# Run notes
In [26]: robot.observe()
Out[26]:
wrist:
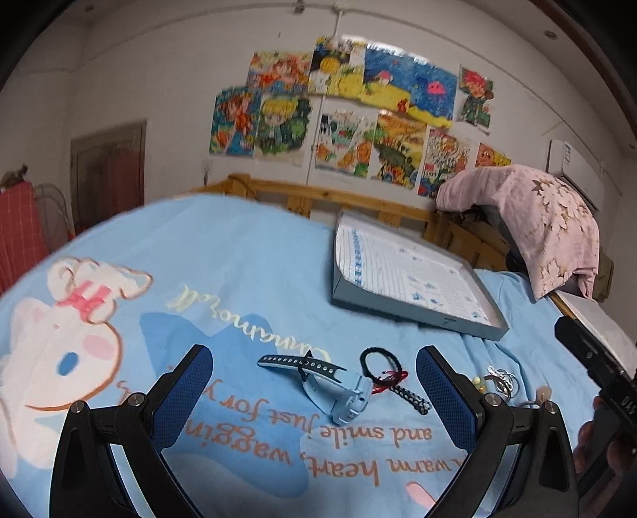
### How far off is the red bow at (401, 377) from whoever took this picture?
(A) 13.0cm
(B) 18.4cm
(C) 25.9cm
(C) 25.9cm

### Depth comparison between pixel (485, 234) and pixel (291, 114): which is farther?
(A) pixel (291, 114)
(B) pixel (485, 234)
(A) pixel (291, 114)

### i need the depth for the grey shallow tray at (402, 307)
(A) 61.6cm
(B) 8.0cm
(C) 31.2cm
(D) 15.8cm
(C) 31.2cm

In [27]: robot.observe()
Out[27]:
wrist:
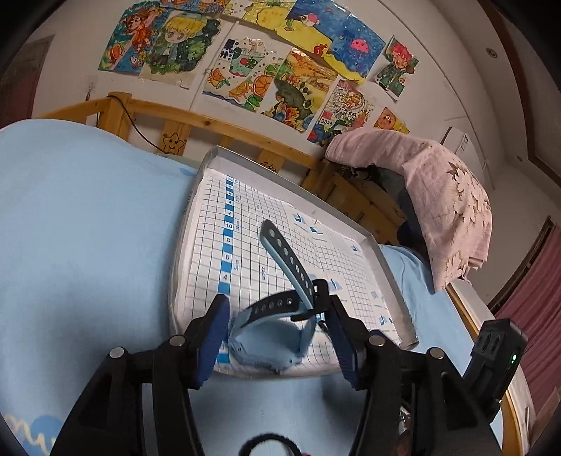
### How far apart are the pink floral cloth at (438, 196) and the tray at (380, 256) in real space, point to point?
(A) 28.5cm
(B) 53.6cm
(A) 28.5cm

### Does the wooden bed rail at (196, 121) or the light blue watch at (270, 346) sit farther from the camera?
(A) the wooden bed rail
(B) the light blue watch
(A) the wooden bed rail

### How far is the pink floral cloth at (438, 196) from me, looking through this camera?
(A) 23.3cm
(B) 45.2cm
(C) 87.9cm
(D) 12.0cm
(B) 45.2cm

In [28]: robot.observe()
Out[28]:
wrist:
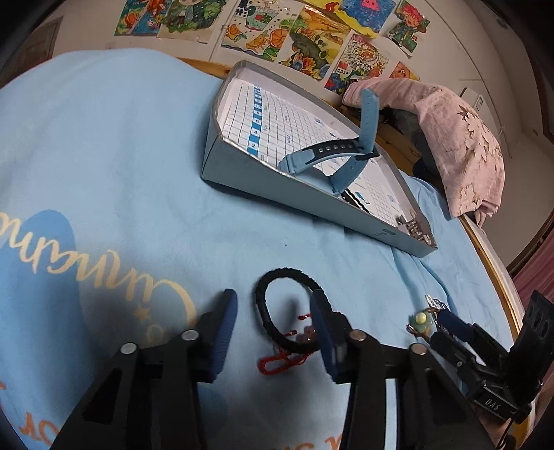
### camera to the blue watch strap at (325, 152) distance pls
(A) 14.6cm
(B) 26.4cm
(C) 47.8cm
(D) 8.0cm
(A) 14.6cm

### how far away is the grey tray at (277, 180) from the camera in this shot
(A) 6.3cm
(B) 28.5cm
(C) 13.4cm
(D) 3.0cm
(C) 13.4cm

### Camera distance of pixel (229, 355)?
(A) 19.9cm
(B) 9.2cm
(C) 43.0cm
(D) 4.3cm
(B) 9.2cm

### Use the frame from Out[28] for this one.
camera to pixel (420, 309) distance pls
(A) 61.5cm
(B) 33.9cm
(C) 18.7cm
(C) 18.7cm

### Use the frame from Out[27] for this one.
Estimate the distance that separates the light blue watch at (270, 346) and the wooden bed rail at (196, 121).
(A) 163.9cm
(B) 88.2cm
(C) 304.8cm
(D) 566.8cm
(B) 88.2cm

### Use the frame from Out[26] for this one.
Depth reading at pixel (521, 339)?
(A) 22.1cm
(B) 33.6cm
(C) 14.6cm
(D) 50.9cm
(B) 33.6cm

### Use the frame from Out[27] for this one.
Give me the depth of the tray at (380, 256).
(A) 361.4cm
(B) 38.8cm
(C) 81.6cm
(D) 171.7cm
(B) 38.8cm

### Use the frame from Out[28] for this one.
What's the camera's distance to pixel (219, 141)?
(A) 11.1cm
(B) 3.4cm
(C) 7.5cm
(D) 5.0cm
(A) 11.1cm

